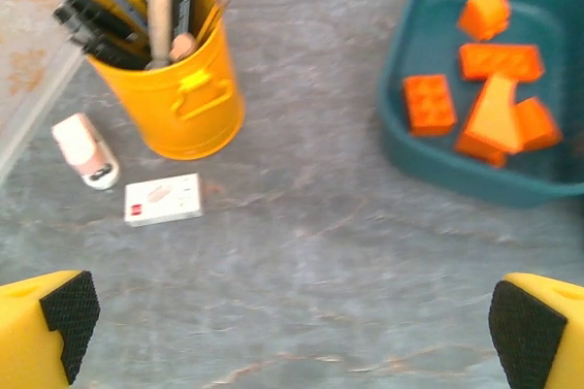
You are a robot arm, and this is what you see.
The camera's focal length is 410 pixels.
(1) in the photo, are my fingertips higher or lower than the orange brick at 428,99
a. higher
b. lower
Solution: b
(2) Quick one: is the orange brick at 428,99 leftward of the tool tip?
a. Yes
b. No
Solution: b
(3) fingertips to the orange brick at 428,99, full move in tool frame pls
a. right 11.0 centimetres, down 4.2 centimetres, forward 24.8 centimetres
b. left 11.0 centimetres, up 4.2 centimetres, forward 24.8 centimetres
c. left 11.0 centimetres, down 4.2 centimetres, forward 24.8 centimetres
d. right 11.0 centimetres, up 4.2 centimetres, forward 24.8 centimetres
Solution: a
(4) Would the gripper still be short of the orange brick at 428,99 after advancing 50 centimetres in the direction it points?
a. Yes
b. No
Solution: b
